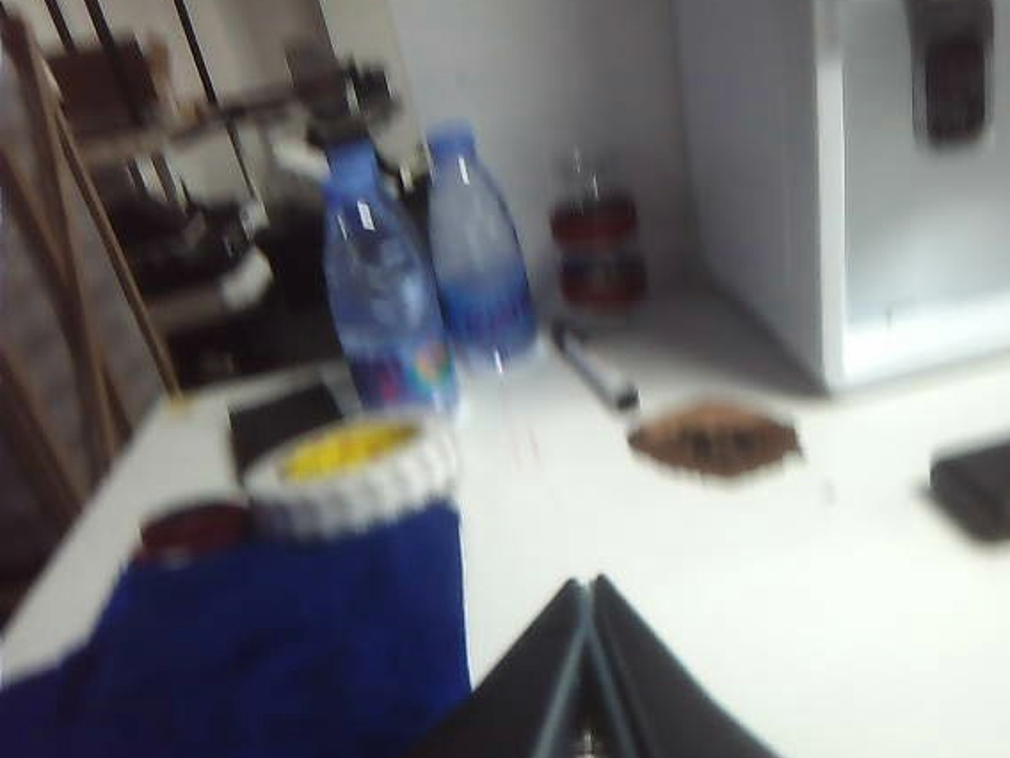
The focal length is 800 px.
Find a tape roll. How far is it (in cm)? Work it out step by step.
Position in the image: (352, 475)
Opposite edges: (251, 504), (455, 447)
Apparent size = √((455 - 251)² + (504 - 447)²) = 212 px
True size ≈ 10.9 cm
Distance = focal length · true size / apparent size = 800 · 10.9 / 212 = 41.1 cm
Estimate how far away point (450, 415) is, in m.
0.537
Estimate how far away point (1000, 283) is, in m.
0.499
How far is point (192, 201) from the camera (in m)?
3.335
